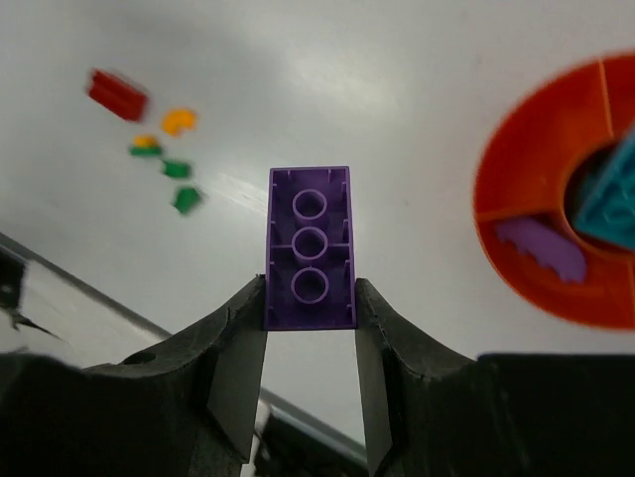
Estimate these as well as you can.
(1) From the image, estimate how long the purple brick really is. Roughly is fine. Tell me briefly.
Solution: close to 0.06m
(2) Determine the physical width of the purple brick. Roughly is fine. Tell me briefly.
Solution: Maybe 0.03m.
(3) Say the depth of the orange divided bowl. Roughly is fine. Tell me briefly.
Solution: Approximately 0.22m.
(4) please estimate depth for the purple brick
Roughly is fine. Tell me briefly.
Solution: Looks like 0.15m.
